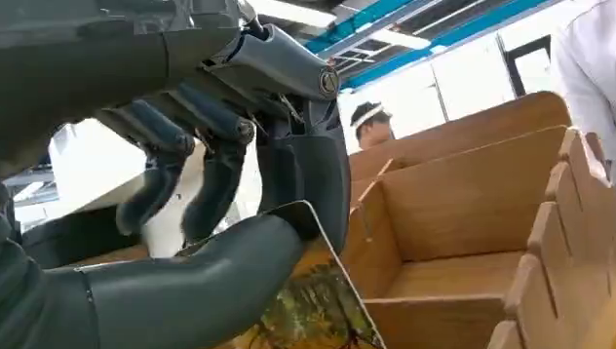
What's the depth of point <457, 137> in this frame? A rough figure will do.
From the viewpoint of this photo, point <457, 137> is 23 centimeters away.
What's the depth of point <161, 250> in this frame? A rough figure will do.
From the viewpoint of this photo, point <161, 250> is 101 centimeters away.
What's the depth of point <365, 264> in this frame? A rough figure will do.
From the viewpoint of this photo, point <365, 264> is 21 centimeters away.
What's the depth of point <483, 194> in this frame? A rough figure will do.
From the viewpoint of this photo, point <483, 194> is 20 centimeters away.
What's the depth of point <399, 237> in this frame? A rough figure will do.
From the viewpoint of this photo, point <399, 237> is 23 centimeters away.
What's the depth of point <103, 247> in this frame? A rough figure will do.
From the viewpoint of this photo, point <103, 247> is 100 centimeters away.
